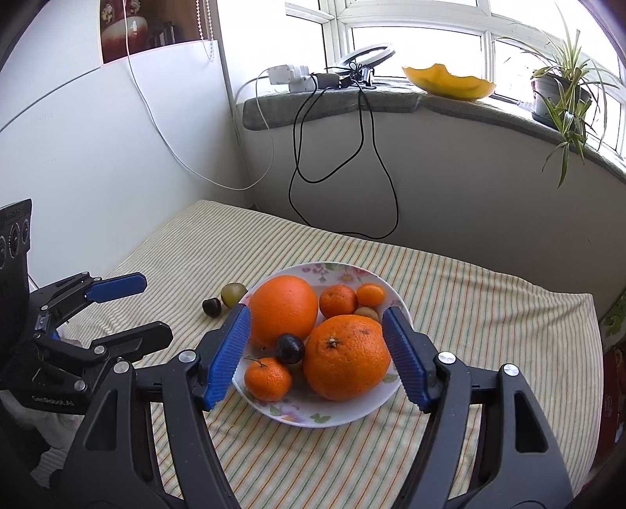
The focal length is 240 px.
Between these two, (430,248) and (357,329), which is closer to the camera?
(357,329)

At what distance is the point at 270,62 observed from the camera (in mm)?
565

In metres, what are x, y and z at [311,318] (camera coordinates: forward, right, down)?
(0.207, -0.002, 0.062)

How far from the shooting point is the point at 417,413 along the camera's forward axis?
158mm

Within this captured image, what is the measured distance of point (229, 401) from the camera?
18.5 centimetres

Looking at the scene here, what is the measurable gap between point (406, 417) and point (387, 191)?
41.8cm

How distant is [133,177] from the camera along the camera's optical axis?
0.373 meters

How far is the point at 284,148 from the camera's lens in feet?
1.731

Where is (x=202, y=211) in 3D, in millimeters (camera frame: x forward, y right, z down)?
(474, -239, -77)

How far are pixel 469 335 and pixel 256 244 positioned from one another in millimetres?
314

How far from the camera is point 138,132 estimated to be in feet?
1.141

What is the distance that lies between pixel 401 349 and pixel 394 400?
0.133m

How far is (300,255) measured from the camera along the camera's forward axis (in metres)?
0.336

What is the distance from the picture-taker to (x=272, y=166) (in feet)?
1.907

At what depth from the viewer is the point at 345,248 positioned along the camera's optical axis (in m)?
0.335

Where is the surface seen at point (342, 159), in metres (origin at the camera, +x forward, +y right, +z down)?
(0.477, 0.058, -0.182)

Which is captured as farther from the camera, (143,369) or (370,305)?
(370,305)

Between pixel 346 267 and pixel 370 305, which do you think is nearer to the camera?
pixel 370 305

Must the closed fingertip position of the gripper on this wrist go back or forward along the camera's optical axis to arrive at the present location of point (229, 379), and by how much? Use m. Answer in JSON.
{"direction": "back", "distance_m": 0.050}

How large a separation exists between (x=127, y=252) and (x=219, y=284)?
28.4cm

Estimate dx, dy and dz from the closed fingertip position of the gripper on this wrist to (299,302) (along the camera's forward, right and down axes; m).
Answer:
(0.072, -0.014, 0.010)

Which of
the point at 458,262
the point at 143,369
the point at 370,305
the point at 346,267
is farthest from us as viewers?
the point at 458,262

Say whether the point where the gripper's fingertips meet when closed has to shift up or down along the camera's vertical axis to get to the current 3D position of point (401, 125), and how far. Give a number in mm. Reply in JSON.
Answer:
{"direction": "up", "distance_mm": 256}

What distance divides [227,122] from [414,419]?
68.8 centimetres

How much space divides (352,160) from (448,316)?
0.355 meters

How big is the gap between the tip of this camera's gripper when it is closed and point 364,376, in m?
0.063

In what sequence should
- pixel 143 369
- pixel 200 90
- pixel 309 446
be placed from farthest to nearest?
pixel 200 90
pixel 309 446
pixel 143 369
